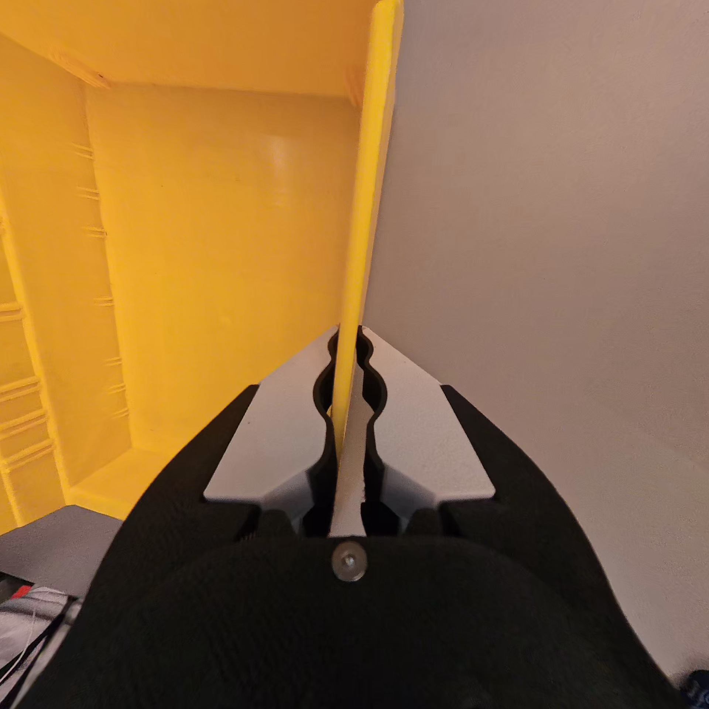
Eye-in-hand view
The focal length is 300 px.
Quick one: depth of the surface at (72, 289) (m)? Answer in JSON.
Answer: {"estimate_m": 0.184}
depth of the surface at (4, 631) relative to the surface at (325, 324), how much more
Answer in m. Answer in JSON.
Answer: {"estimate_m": 0.216}
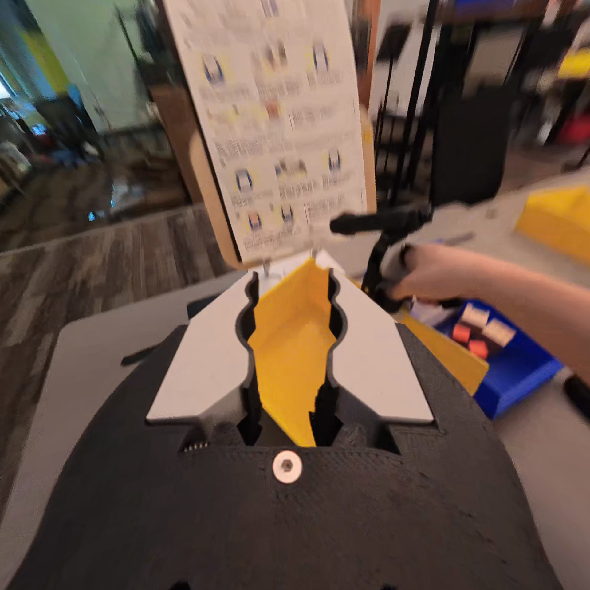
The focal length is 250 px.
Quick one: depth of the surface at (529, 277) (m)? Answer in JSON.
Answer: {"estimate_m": 0.220}
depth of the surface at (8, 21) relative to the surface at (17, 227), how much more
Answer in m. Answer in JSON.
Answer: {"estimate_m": 1.508}
